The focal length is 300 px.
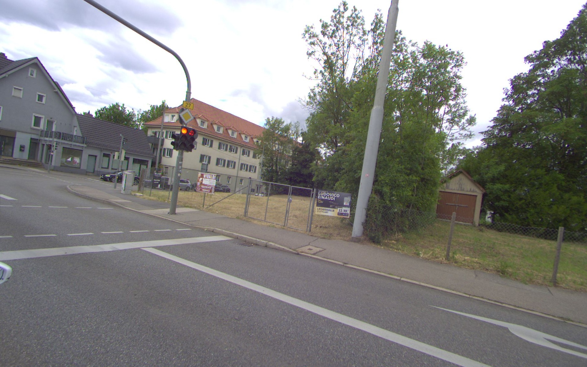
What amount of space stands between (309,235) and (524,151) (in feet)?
61.8

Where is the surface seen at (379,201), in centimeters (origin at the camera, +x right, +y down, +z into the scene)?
(270, 31, 964)

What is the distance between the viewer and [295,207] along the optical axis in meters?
18.5

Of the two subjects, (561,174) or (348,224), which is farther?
(561,174)

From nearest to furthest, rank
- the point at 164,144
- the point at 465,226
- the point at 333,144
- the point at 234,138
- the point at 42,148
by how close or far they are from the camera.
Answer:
1. the point at 465,226
2. the point at 333,144
3. the point at 42,148
4. the point at 164,144
5. the point at 234,138

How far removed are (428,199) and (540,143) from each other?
43.6 feet

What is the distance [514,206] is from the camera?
2059 cm

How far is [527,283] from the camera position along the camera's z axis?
22.9 feet

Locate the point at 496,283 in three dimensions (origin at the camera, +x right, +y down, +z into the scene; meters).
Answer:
(4.44, 1.96, 6.65)

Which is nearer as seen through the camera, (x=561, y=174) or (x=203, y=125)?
(x=561, y=174)

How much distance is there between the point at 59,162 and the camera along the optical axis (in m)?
34.5

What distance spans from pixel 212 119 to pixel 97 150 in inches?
866

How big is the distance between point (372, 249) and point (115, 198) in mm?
11402

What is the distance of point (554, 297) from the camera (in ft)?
20.0

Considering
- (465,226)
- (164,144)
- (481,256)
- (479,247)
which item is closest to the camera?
(481,256)

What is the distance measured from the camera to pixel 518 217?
65.5 ft

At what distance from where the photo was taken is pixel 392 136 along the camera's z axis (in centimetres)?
1026

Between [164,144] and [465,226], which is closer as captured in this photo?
[465,226]

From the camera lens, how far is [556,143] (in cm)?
2120

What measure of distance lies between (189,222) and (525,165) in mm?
21464

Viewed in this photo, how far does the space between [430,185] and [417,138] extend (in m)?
2.18

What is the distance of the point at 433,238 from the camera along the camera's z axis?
479 inches

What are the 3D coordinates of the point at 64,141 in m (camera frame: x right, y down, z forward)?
(-26.25, -5.53, 34.43)
